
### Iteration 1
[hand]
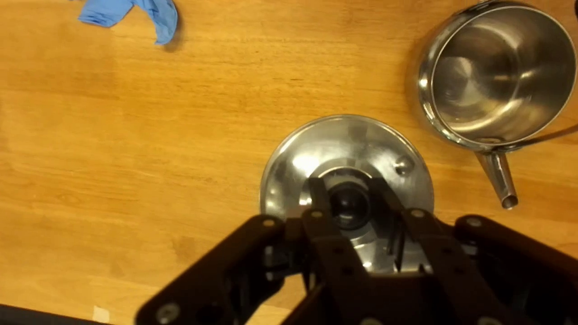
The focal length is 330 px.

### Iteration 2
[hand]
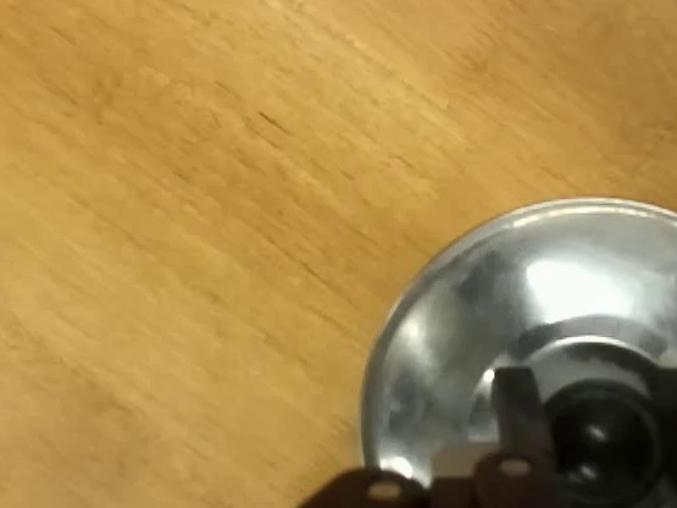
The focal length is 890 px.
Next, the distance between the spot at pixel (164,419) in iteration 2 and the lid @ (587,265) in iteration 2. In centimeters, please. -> 19.8
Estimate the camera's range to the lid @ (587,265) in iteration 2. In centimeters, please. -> 18.3

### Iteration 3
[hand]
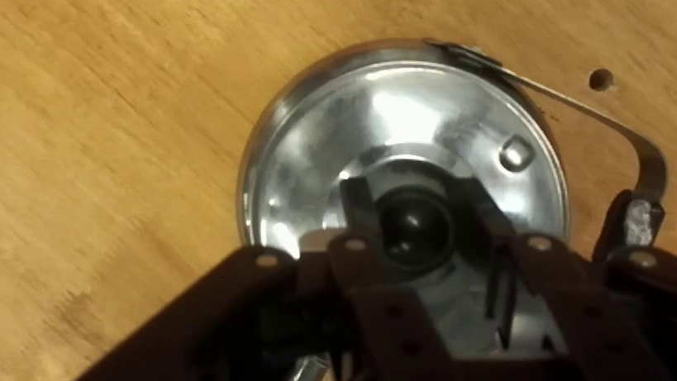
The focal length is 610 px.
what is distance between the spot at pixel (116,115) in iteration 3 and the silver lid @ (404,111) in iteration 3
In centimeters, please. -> 13.8
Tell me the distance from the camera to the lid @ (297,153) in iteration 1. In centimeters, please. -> 18.5
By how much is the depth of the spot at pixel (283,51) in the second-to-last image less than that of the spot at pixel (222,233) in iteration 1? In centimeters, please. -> 7.1
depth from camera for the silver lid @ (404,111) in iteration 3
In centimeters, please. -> 18.7
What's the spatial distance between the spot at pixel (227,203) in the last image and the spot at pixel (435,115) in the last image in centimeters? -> 11.4
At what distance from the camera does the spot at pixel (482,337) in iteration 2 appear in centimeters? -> 18.8
